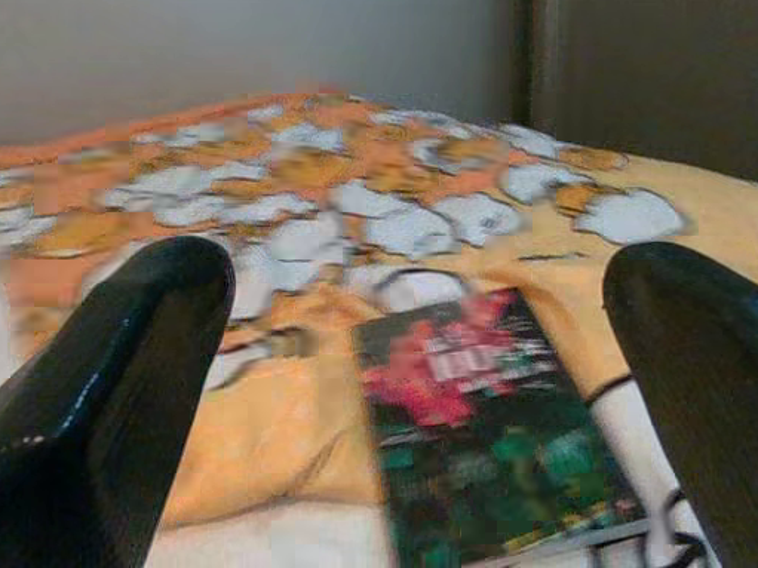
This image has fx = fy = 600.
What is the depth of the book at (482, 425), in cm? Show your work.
Actual size ≈ 13.6 cm
Opposite edges: (376, 455), (581, 399)
Size in the image = √((581 - 376)² + (455 - 399)²) = 213 px
Distance = focal length · actual size / size in the image = 600 · 13.6 / 213 = 38.3 cm
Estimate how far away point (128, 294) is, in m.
0.08
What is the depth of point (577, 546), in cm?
31.6
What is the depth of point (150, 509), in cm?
7.5
